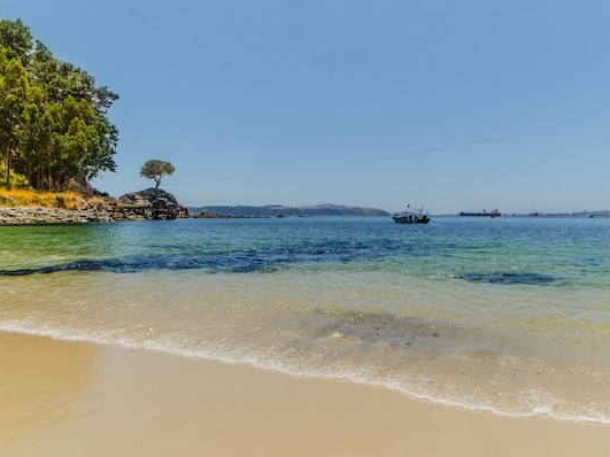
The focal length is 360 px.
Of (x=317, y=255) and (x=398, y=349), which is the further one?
(x=317, y=255)

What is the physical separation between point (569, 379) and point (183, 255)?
20.3m

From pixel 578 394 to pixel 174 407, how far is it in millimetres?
4806

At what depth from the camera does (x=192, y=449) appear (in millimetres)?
3235

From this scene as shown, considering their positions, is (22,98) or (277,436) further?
(22,98)

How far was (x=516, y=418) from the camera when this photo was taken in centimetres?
377

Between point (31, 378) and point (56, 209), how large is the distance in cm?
6722

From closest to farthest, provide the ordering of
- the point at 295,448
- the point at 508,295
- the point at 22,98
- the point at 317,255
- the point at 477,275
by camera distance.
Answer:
1. the point at 295,448
2. the point at 508,295
3. the point at 477,275
4. the point at 317,255
5. the point at 22,98

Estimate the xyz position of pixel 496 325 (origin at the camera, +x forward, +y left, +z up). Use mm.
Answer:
(7408, -4019, -2032)

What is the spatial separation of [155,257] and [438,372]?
1866 cm

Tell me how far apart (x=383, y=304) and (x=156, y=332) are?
5.39 m

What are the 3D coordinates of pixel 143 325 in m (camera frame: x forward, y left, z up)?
(7.33, 3.22, -1.94)

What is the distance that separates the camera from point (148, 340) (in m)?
6.41

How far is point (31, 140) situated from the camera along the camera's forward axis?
60.5m

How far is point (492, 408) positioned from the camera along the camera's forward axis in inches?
157

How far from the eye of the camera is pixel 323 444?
10.8 ft

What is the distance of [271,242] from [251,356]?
28.0 metres

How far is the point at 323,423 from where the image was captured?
368 cm

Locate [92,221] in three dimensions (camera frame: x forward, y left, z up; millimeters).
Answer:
(68028, 39047, 1361)

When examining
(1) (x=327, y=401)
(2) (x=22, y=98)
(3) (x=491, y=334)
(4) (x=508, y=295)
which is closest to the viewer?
(1) (x=327, y=401)

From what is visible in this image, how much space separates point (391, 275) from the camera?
1450 cm

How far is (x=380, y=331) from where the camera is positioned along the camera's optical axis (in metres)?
7.01

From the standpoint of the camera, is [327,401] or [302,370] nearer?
[327,401]
